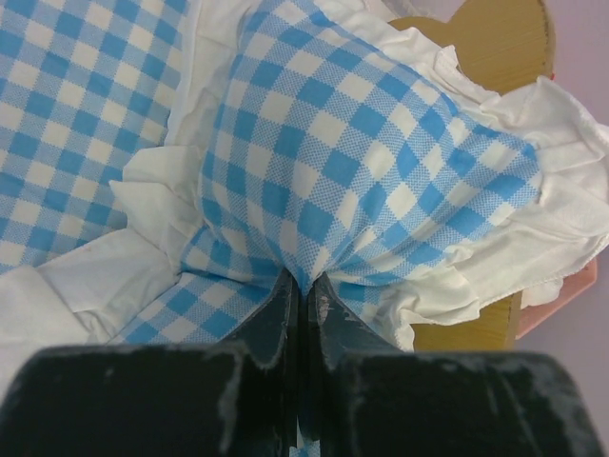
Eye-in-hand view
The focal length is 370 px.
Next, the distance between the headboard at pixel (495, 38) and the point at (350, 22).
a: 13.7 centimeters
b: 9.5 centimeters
b
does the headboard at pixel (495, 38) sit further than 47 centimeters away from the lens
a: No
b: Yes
a
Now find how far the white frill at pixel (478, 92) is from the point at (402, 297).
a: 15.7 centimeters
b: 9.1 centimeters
b
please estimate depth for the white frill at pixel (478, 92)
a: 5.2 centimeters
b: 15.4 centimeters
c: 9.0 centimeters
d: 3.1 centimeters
b
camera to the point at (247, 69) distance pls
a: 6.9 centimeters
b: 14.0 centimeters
b
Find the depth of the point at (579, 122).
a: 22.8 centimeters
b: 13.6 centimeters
b
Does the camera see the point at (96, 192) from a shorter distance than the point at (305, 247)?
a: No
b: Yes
a
